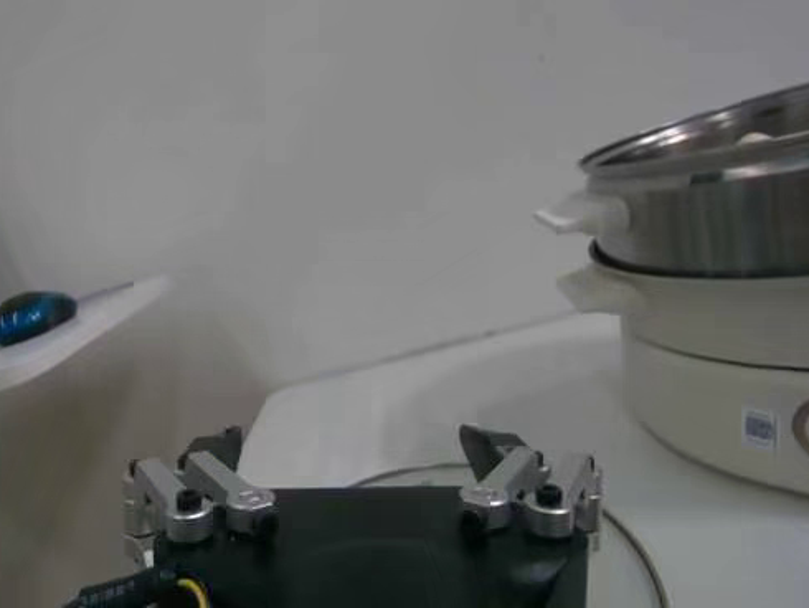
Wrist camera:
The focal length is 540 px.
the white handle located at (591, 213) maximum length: 6.2 centimeters
